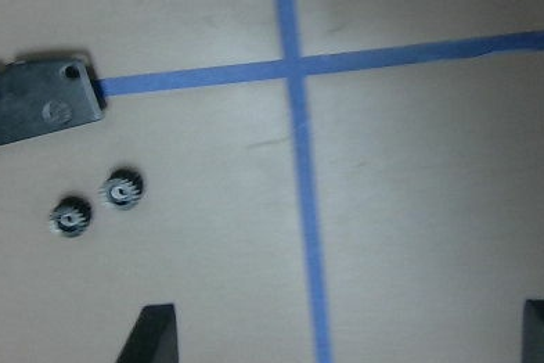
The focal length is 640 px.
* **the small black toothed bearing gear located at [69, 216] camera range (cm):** 36.5
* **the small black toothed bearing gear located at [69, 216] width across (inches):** 0.9
